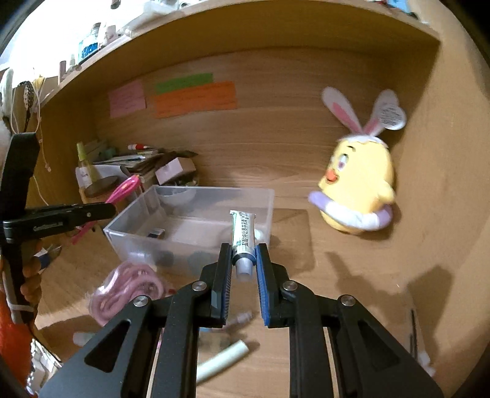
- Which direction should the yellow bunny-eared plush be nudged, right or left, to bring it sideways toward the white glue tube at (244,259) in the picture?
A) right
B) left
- B
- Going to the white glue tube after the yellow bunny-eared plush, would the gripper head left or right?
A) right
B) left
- B
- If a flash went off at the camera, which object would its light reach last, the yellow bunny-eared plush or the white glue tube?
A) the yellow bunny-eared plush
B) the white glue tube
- A
